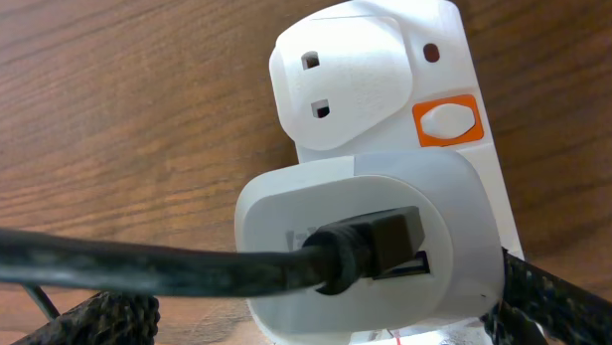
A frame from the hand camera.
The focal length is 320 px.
quick check: the point at column 448, row 285 or the point at column 544, row 173 closer to cam? The point at column 448, row 285.
Let me know whether the point at column 528, row 207 is farther from the camera than 10 inches. No.
Which would the camera see as farther away: the point at column 320, row 144 or the point at column 151, row 97? The point at column 151, row 97.
Where along the depth axis is the point at column 494, row 168, counting from the camera? 4.1 inches.
What is the Euclidean distance between the point at column 544, row 173 and the point at column 367, row 179? 3.2 inches.
Using depth, how far is the point at column 320, row 144 from the point at column 448, row 285? 2.4 inches.
depth of the point at column 367, row 179 3.0 inches.
